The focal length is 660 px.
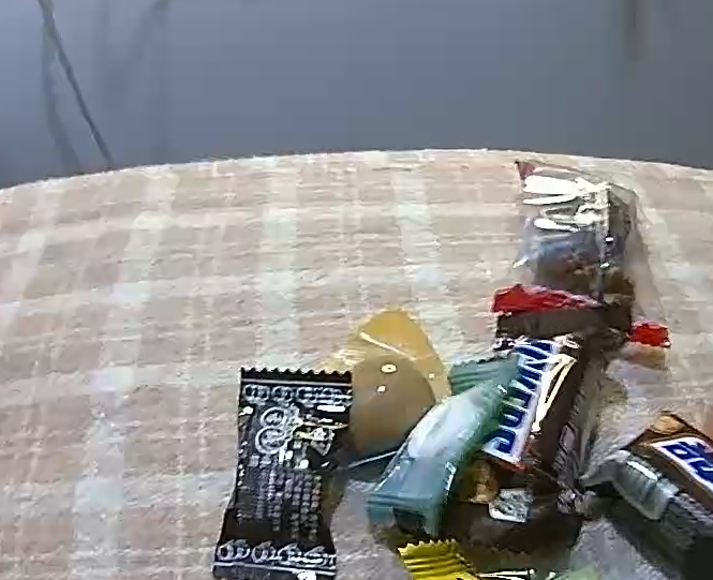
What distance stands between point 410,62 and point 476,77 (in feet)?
0.242

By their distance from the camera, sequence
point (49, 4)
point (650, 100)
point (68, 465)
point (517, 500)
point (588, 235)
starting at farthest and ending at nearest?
point (650, 100)
point (49, 4)
point (588, 235)
point (68, 465)
point (517, 500)

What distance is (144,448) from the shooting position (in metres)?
0.164

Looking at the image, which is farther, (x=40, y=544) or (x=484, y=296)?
(x=484, y=296)

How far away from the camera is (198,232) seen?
0.771 feet

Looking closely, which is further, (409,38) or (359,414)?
(409,38)

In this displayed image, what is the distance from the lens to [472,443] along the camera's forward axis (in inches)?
5.70

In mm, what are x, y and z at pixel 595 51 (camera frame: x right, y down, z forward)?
(251, -278, 673)

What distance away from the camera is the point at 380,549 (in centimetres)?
14.2

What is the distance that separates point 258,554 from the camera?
139 mm

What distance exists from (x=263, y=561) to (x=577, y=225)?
0.142 metres

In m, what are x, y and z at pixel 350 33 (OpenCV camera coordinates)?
(-0.014, -0.266, 0.647)

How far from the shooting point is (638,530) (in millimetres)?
143

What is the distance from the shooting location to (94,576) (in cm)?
13.5

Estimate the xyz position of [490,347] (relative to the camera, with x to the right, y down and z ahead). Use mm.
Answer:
(40, 17, 193)

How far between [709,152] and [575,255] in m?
0.698

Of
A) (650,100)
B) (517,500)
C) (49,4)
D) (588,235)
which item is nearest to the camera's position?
(517,500)

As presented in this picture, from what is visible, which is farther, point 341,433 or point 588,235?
point 588,235

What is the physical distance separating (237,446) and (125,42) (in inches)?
23.12

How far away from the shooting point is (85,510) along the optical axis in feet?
0.488

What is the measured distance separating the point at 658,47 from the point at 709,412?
631 mm

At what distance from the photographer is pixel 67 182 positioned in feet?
0.876

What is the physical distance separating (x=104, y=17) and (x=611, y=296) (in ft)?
1.973
